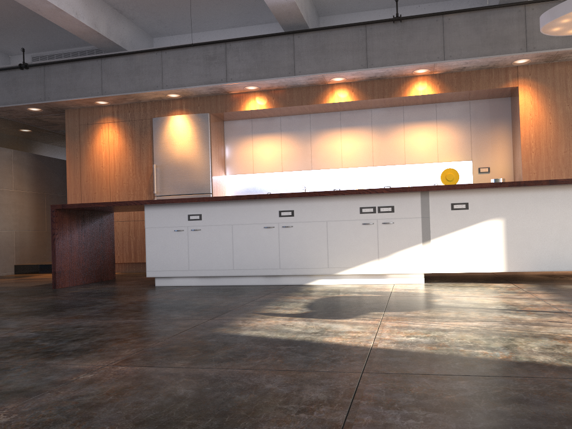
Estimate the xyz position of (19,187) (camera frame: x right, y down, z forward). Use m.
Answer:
(-5.01, -0.65, 8.61)

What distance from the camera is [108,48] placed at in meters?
7.59

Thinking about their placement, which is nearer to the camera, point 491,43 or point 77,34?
point 491,43

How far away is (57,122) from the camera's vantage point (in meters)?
9.06

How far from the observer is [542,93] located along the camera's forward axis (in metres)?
6.63

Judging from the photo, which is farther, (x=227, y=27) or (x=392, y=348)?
(x=227, y=27)

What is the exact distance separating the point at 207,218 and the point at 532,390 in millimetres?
4223

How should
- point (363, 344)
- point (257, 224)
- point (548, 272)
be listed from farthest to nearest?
point (548, 272) → point (257, 224) → point (363, 344)

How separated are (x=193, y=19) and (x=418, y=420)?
7.73 meters

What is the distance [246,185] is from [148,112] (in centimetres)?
193

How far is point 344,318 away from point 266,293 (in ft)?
5.15

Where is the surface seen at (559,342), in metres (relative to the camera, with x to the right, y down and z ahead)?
(1.16, 0.54, 2.28)

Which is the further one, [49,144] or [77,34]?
[49,144]

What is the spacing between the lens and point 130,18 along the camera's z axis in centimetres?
768

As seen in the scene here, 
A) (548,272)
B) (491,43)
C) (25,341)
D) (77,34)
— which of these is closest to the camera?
(25,341)

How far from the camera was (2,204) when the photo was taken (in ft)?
27.0

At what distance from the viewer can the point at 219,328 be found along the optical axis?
9.49ft

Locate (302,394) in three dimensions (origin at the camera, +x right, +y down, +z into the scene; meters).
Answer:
(-0.01, 0.57, 1.67)

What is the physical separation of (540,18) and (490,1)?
2.10m

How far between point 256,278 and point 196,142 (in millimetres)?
3178

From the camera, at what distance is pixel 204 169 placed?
300 inches

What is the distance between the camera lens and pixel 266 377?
73.7 inches

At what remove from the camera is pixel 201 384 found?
181 centimetres
